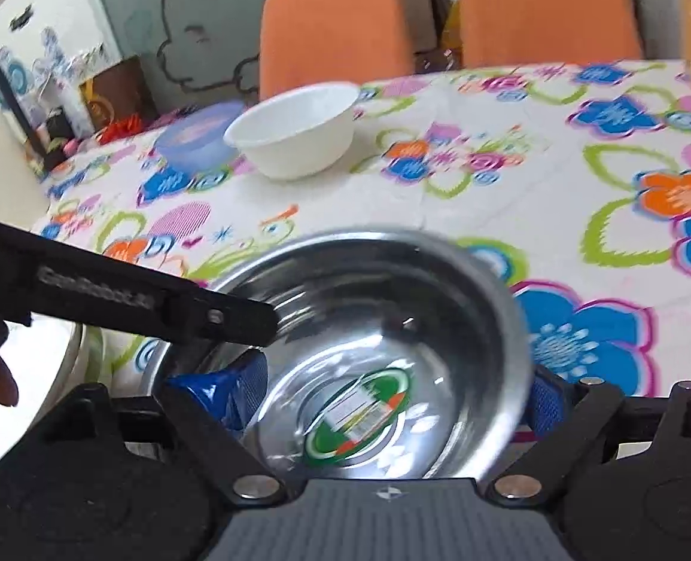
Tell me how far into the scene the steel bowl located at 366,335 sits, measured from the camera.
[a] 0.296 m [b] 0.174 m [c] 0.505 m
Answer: [b] 0.174 m
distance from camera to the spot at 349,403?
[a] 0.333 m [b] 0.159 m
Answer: [b] 0.159 m
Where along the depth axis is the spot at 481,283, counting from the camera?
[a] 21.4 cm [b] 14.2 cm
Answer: [b] 14.2 cm
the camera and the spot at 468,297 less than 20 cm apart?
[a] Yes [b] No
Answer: [a] Yes
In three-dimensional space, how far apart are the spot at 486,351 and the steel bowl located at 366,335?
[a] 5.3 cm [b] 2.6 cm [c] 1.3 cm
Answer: [a] 5.3 cm
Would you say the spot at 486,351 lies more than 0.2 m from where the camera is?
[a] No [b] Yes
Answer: [a] No
